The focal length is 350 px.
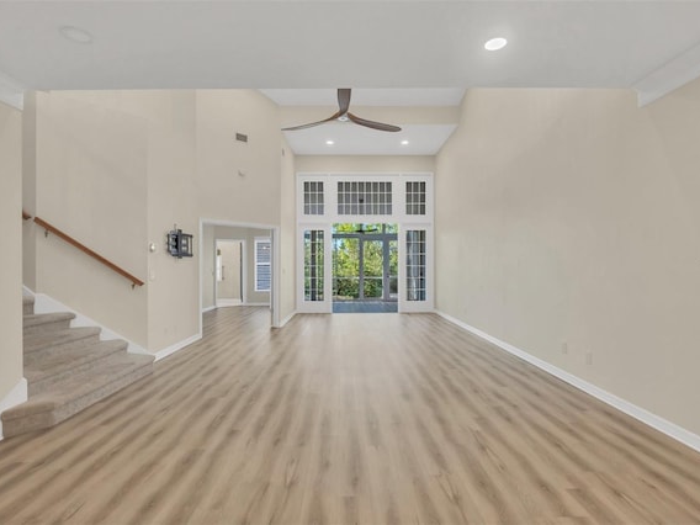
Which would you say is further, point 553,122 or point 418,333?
point 418,333

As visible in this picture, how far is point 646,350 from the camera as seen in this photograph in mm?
2719

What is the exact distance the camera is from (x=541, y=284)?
4.07 m

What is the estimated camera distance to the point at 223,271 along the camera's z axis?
11297 millimetres

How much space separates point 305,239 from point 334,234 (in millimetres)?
2012

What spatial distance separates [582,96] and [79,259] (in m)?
5.72

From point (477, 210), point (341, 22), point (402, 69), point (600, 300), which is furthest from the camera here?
point (477, 210)

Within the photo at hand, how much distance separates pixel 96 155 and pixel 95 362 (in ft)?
7.93

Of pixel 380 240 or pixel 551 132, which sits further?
pixel 380 240

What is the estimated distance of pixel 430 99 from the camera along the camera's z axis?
6789mm

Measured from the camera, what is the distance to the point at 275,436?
8.26 ft

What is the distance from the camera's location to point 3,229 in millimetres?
2567

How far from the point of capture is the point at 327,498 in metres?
1.87

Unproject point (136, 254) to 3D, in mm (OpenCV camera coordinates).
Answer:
(-2674, -100, 4336)

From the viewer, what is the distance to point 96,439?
97.8 inches

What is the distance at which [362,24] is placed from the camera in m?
2.03

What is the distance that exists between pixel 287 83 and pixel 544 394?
3.60 metres

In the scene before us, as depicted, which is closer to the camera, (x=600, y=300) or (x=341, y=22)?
(x=341, y=22)

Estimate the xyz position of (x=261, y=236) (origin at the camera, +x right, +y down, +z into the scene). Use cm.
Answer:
(-273, -82, 1073)

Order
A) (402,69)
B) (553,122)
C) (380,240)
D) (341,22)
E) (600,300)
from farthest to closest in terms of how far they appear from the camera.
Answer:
(380,240) > (553,122) > (600,300) > (402,69) > (341,22)

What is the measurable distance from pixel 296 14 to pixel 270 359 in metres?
3.80

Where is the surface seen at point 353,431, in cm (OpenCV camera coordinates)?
(2, 127, 260)

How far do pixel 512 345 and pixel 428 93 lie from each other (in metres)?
4.74
